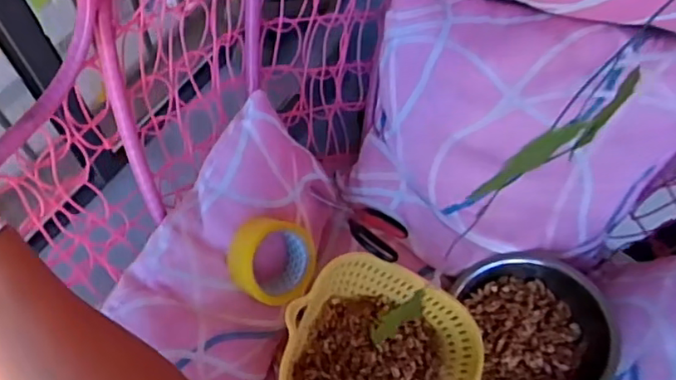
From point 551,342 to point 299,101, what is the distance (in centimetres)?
46.9

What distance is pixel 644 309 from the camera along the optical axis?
0.780 m

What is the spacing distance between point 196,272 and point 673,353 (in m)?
0.555

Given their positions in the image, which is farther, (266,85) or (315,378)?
(266,85)

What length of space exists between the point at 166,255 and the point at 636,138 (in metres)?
0.606

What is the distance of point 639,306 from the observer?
784 millimetres

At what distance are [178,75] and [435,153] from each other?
36.2cm

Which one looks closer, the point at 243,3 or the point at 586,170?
the point at 243,3

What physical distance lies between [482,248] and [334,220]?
206 millimetres

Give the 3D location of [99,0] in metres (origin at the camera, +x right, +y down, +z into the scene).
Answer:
(-0.235, -0.186, 0.551)

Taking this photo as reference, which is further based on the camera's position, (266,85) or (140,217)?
(266,85)

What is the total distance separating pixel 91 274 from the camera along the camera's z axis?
2.227ft

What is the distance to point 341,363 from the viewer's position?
78.6 centimetres

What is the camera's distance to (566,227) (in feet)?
2.793

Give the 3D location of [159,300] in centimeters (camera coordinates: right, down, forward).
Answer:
(-21.2, 13.0, 68.0)

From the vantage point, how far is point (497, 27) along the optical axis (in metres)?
0.790

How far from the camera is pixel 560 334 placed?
33.01 inches

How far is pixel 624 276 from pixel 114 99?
673 mm

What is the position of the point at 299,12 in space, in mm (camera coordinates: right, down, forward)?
(-57, -244, 812)

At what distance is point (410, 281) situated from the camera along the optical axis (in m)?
0.807

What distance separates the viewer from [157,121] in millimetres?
728

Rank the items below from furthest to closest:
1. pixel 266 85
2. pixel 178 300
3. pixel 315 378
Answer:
pixel 266 85 > pixel 315 378 > pixel 178 300

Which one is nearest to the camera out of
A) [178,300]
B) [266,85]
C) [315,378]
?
[178,300]
